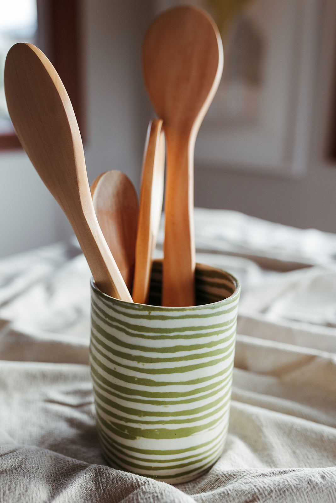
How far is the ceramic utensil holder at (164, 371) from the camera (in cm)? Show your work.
Edges: (161, 260), (161, 480)
Physical size across the view ≈ 13.8 cm
Apparent size = 480 - 260 = 220 px
Focal length ≈ 410 px
Depth = focal length × physical size / apparent size = 410 × 13.8 / 220 = 25.7 cm
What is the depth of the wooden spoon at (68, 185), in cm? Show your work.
Edges: (18, 43), (101, 290)
Physical size across the view ≈ 14.2 cm
Apparent size = √((101 - 18)² + (290 - 43)²) = 261 px
Depth = focal length × physical size / apparent size = 410 × 14.2 / 261 = 22.3 cm
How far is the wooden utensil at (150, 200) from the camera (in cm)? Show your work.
Edges: (157, 119), (142, 303)
Physical size across the view ≈ 13.2 cm
Apparent size = √((157 - 142)² + (303 - 119)²) = 185 px
Depth = focal length × physical size / apparent size = 410 × 13.2 / 185 = 29.3 cm
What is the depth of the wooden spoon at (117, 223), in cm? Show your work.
Edges: (99, 175), (131, 291)
Physical size across the view ≈ 9.1 cm
Apparent size = √((131 - 99)² + (291 - 175)²) = 120 px
Depth = focal length × physical size / apparent size = 410 × 9.1 / 120 = 31.1 cm
